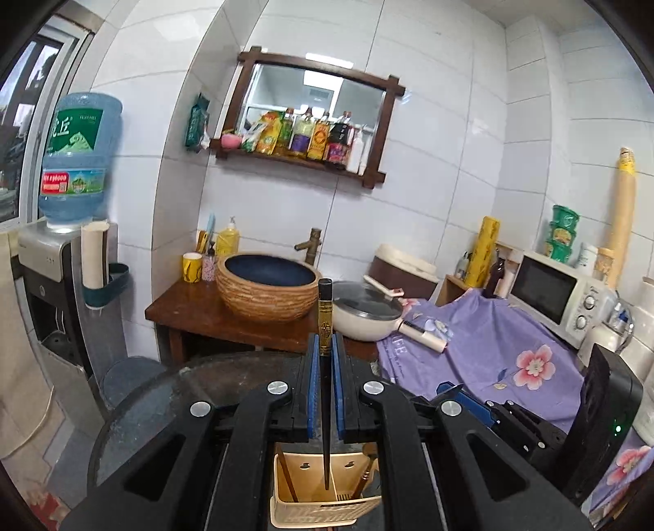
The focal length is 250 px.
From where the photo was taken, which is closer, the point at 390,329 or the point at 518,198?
the point at 390,329

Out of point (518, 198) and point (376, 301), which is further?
point (518, 198)

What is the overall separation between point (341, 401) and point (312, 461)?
257mm

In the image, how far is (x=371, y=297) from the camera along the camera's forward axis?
0.884 meters

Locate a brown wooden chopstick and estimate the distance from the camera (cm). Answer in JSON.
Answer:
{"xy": [286, 476], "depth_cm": 23.4}

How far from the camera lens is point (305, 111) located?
34.61 inches

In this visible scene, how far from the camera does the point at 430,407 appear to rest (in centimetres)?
6.8

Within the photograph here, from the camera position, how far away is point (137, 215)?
620 mm

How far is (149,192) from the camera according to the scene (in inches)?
23.81

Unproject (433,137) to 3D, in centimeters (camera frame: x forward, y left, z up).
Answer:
(101.5, -52.3, 67.3)

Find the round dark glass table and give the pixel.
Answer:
(164, 392)

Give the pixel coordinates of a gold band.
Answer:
(325, 327)

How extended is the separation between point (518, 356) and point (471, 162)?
0.976 meters

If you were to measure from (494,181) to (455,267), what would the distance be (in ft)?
1.831

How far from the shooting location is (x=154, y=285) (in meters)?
0.718

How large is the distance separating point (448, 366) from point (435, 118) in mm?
1120

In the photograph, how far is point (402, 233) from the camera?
1161mm

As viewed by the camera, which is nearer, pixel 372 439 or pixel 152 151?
pixel 372 439

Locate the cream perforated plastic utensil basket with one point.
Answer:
[323, 509]

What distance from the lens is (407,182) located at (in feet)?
3.547

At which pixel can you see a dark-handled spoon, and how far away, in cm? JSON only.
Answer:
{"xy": [364, 476], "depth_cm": 25.2}

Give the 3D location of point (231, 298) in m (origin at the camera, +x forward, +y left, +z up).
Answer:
(0.746, 0.297, -0.074)
